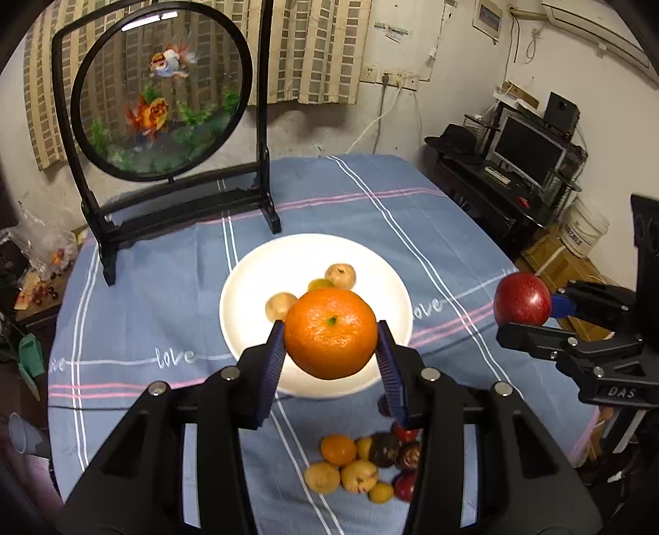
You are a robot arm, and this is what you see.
The answer for where the big orange at <330, 327> is vertically in the image relative to the black stand at <113, 236> is down.
Horizontal move in the image needed to bring the black stand at <113, 236> to the white plate at <284, 264>: right.
Along the camera's depth axis, the white plate at <284, 264> relative to the monitor at <531, 153> is closer.
The vertical direction in the picture that takes the white plate at <284, 264> to the monitor at <531, 153> is up.
In this photo, the way the big orange at <330, 327> must go, left or right, to reach the monitor at <531, 153> is right.
